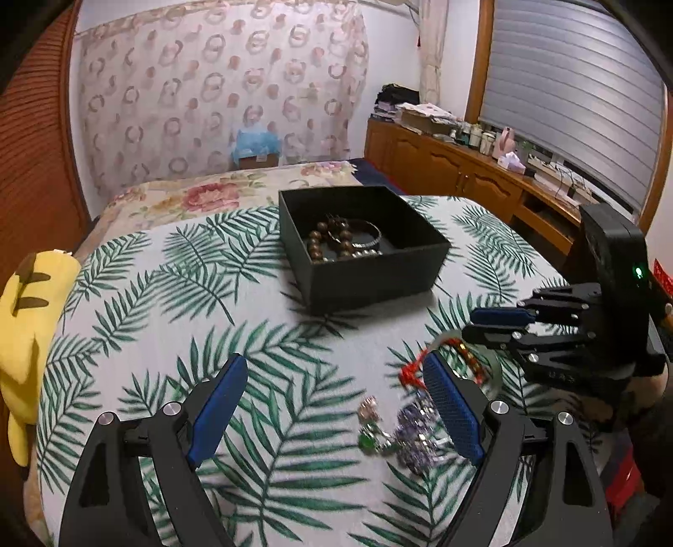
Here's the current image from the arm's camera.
range delta the spot at (443, 174) minus the spot at (274, 304) = 1.22 metres
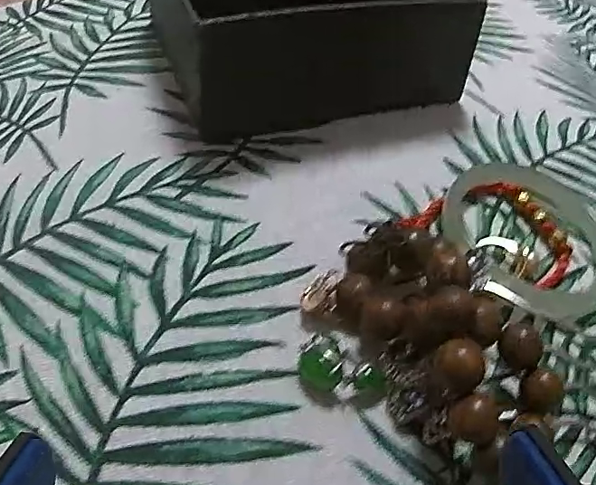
range delta the spot at (133, 13) minus the spot at (430, 388) = 0.17 metres
